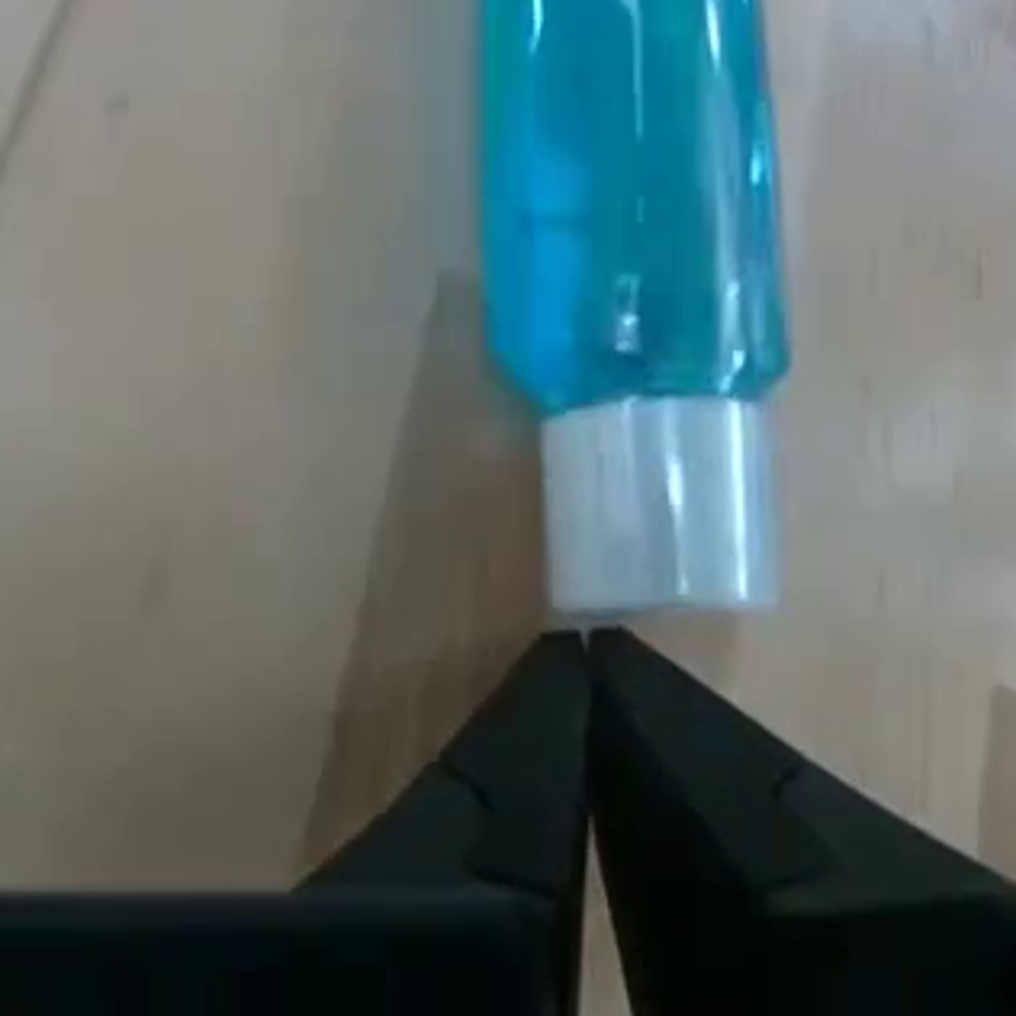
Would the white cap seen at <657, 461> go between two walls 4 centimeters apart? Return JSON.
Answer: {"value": true}
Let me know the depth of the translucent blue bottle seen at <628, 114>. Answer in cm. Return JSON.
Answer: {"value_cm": 10.3}
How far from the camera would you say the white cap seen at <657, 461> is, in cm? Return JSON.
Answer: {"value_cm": 9.9}
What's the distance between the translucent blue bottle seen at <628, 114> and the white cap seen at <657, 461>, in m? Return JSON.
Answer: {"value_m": 0.035}
